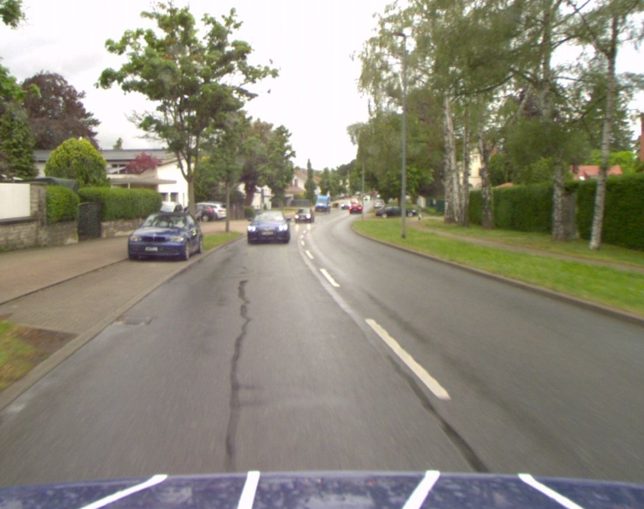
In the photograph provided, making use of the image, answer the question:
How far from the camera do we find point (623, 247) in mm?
21406

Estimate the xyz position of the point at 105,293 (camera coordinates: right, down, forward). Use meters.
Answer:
(-4.23, 0.75, 9.79)

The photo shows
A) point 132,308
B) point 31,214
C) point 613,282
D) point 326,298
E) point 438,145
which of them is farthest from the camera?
point 438,145

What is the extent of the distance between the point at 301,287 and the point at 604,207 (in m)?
13.0

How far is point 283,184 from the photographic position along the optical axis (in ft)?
181

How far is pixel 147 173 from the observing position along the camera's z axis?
39179 mm

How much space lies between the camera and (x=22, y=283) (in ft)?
32.9

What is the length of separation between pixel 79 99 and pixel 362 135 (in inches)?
1686

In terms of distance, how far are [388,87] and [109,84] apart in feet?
84.4

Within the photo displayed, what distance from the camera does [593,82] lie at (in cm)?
1966

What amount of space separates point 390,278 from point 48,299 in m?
7.25

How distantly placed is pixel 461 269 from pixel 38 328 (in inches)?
370

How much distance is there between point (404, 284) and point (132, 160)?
40.0 m

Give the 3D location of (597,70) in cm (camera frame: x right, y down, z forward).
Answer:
(1013, -700, 2100)

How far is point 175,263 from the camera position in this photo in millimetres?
14979

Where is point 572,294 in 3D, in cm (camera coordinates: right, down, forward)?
(394, 61, 932)

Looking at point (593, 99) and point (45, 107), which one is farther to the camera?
point (45, 107)

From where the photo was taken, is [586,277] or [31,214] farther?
[31,214]

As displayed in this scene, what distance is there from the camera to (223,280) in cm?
1193

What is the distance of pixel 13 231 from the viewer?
14.6 metres

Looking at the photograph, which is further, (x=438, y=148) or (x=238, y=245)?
(x=438, y=148)

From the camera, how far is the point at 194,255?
1770cm

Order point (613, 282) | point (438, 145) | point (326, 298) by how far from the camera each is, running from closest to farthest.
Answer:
point (326, 298) < point (613, 282) < point (438, 145)
